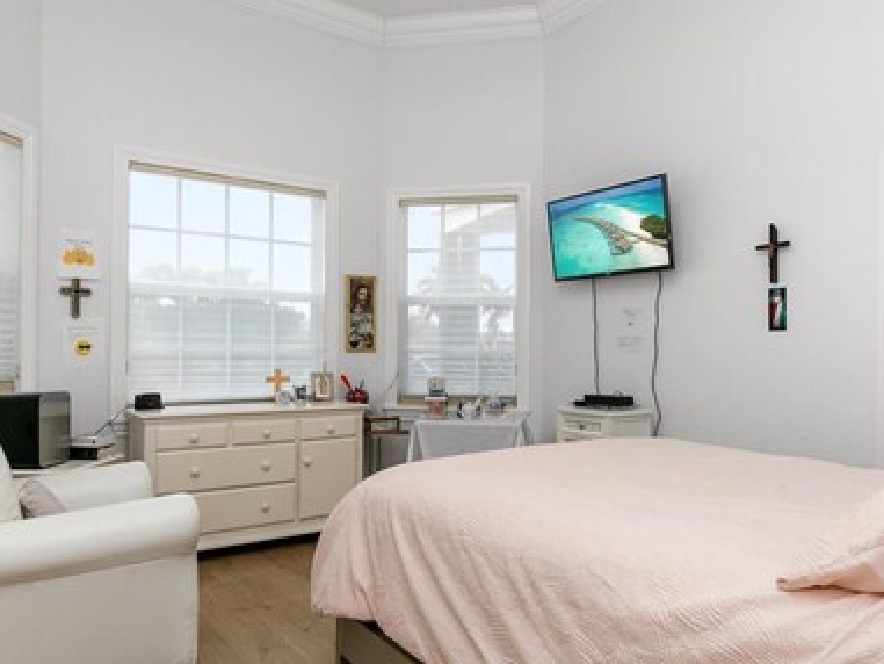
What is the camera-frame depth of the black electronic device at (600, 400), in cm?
385.1
